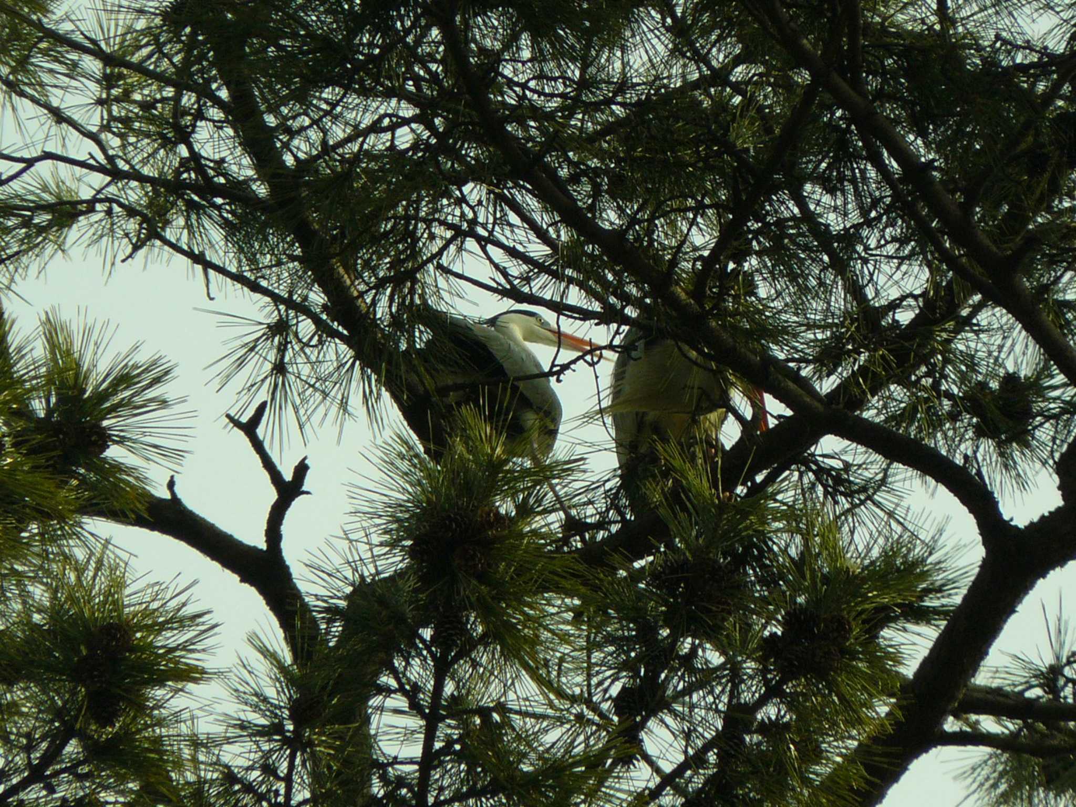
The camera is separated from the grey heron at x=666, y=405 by 3.53 m.
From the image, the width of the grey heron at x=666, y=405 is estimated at 0.29 m.
